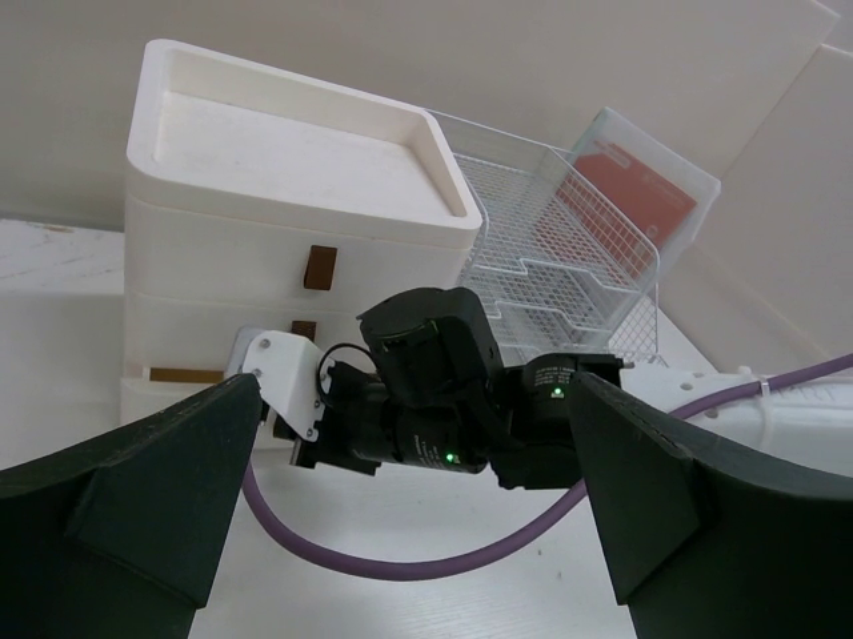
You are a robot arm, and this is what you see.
Operator: Would a 400 millimetres advance of the TCP along its approach vector fall short of the drawer box located at (267, 254)? (Y/N)
Robot: N
Operator: Measure the sideways offset of the drawer box located at (267, 254) from the jaws.
Robot: It comes to 114 millimetres to the left.
